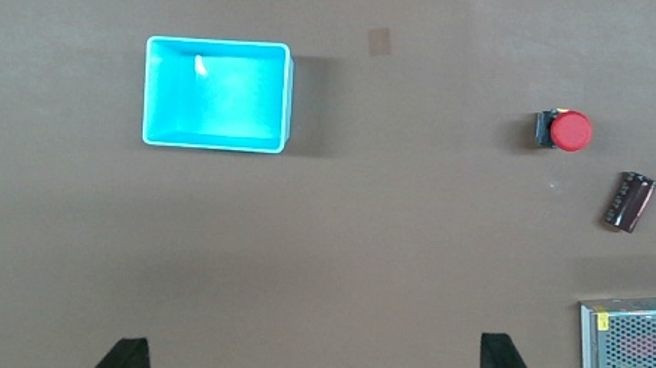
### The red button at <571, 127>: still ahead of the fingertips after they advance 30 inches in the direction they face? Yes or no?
no

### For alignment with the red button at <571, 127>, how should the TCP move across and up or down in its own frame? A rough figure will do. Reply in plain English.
Aligning the claw with the red button at <571, 127> in the tool frame takes 22 centimeters right and 4 centimeters up.

